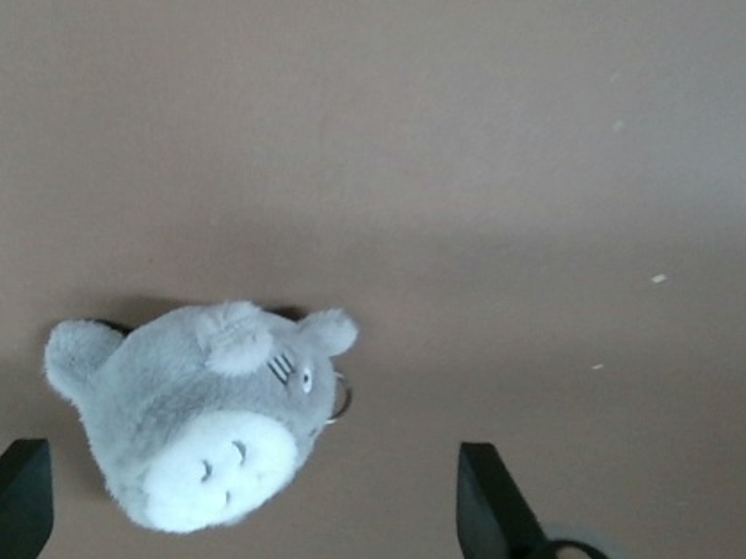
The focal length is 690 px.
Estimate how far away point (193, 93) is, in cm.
28.5
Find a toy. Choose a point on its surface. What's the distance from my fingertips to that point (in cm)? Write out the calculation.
Where the fingertips would meet: at (254, 482), depth ≈ 16.4 cm
Toy: at (194, 410), depth ≈ 21.9 cm
Ahead = object depth - fingertip depth = 21.9 - 16.4 = 5.5 cm
Right of the fingertips ≈ -2.2 cm
Down from the fingertips ≈ -0.2 cm
Distance = sqrt(ahead^2 + right^2 + down^2) = sqrt(5.5^2 + (-2.2)^2 + (-0.2)^2) = 5.9 cm
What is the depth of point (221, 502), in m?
0.231
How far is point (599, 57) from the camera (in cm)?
33.9
